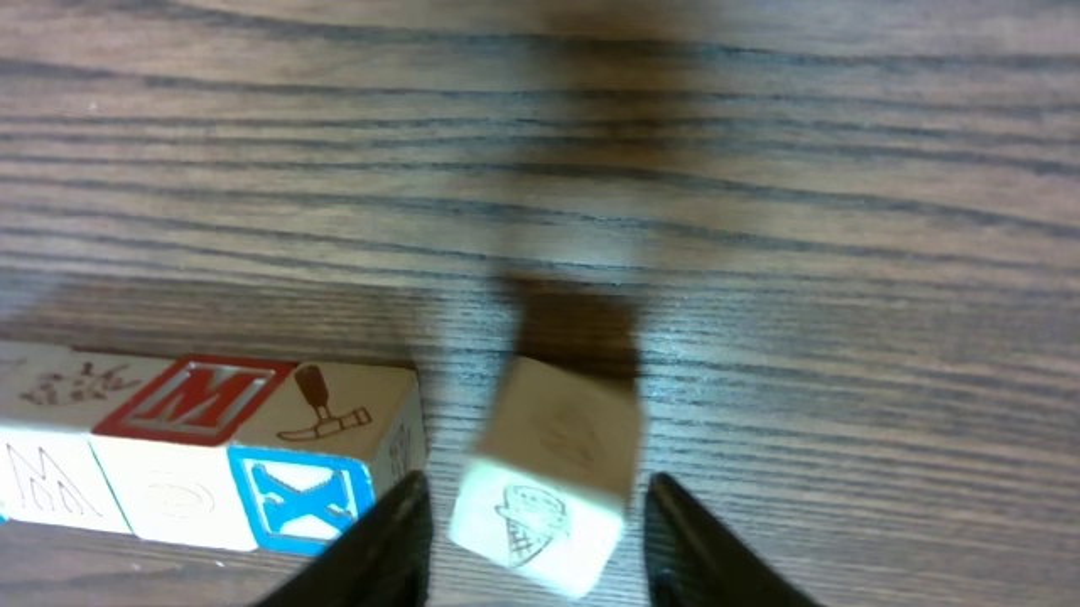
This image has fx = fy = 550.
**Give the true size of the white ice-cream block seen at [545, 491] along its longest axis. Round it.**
4 centimeters.

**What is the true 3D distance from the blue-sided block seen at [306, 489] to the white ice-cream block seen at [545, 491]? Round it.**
5 centimeters.

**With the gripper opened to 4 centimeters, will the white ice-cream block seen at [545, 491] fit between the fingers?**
Yep.

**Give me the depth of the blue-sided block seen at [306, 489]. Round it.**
11 centimeters.

